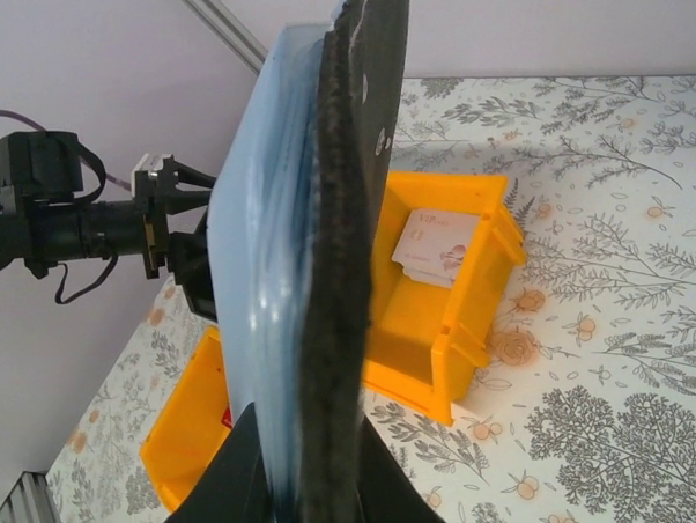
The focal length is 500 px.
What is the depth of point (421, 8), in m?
0.494
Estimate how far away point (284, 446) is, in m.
0.061
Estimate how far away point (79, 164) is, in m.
0.491
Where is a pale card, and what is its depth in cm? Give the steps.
Location: (437, 245)
Edge pixels: (417, 281), (447, 211)
Apparent span = √((447 - 417)² + (281 - 211)²) = 76 px
Real span ≈ 6.7 cm
Distance = focal length × real span / apparent span = 500 × 6.7 / 76 = 44.1 cm
